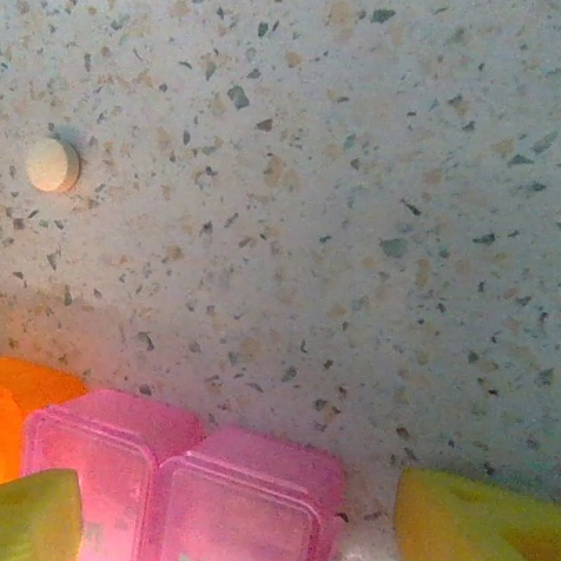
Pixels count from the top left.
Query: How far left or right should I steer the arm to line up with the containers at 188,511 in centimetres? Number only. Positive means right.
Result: -0.8
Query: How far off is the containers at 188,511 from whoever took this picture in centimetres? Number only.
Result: 8.8
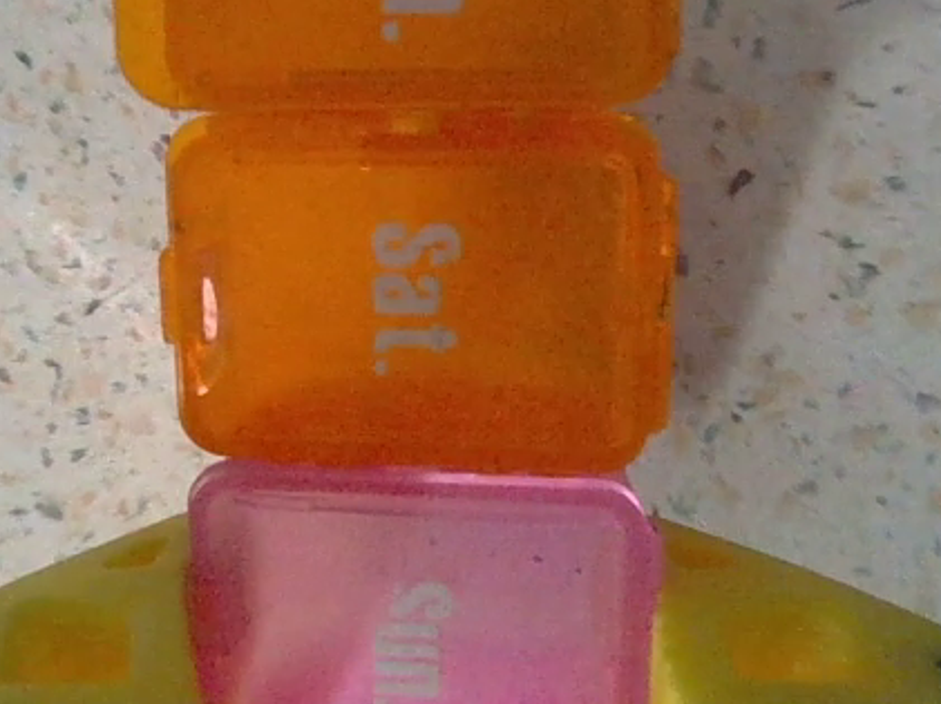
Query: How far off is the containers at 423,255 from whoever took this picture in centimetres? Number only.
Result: 6.8
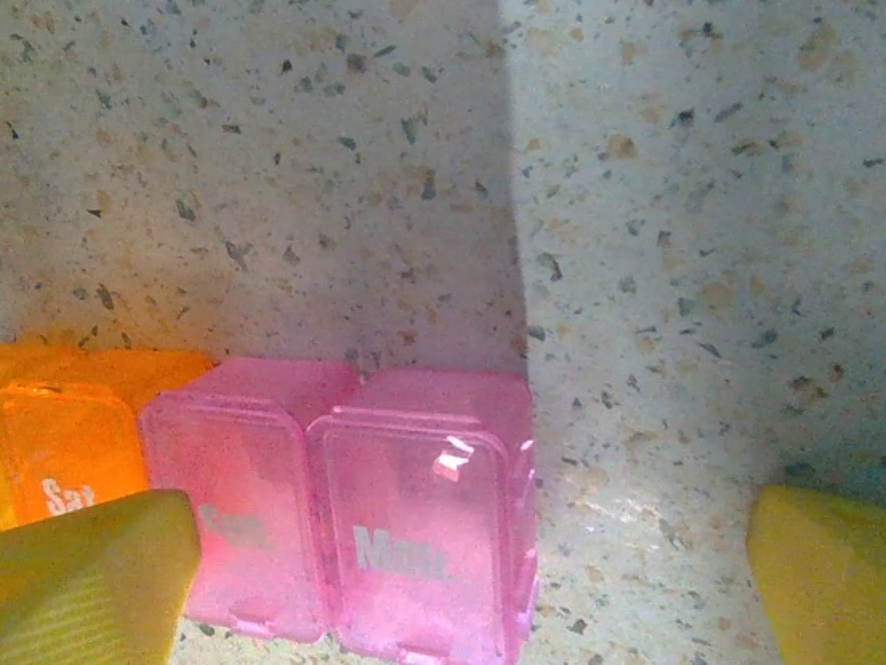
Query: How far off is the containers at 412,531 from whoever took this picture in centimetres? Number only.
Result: 8.3
